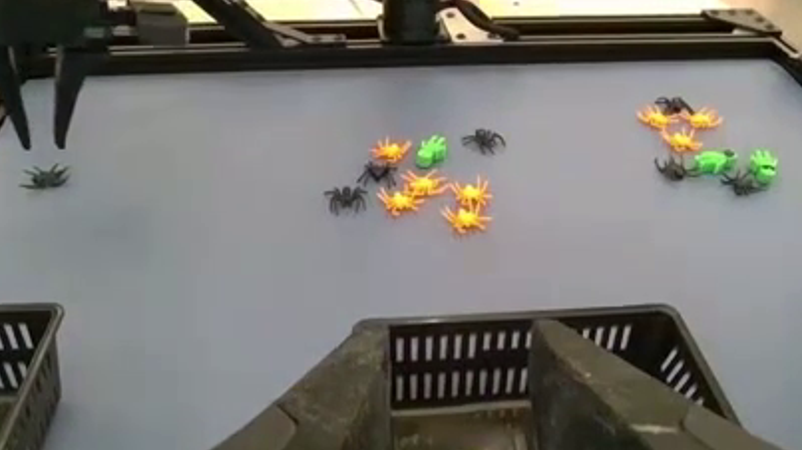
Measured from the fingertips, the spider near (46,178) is 0.441 m away.
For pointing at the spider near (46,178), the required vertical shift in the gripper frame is down.
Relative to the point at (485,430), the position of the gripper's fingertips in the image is higher.
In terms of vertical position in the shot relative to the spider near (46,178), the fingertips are further down.
